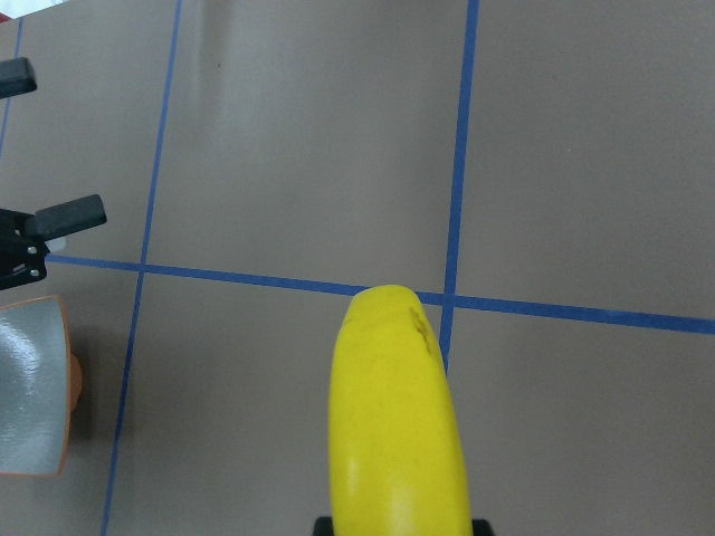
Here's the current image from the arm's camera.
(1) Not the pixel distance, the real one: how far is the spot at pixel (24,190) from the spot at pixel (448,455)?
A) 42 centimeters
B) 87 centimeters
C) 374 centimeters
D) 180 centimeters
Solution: B
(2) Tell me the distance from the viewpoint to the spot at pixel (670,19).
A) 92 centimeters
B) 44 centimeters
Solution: B
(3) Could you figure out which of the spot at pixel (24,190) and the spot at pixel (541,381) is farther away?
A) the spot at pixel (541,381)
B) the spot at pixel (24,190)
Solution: B
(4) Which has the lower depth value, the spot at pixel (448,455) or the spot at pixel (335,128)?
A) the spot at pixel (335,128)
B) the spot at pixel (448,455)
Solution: B
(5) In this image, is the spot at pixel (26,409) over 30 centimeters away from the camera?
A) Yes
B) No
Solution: A
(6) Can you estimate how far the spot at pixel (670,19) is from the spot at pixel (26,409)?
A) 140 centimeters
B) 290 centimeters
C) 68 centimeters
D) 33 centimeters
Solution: C
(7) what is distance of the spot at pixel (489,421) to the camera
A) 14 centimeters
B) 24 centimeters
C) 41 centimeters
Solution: C
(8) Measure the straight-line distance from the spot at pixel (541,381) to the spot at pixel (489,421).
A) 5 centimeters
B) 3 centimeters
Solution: A
